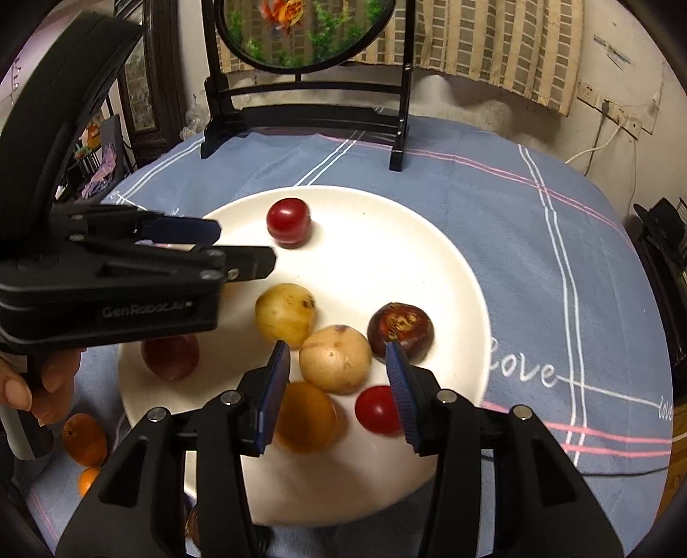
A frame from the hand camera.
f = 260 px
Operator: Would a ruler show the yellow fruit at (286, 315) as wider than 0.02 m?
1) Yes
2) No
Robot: 1
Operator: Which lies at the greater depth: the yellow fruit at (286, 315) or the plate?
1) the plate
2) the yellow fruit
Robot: 1
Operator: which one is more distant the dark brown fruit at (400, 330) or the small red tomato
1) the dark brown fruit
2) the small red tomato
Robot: 1
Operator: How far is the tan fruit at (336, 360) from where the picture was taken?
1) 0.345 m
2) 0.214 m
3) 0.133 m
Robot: 3
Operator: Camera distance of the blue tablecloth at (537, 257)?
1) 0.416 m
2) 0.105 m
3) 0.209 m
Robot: 3
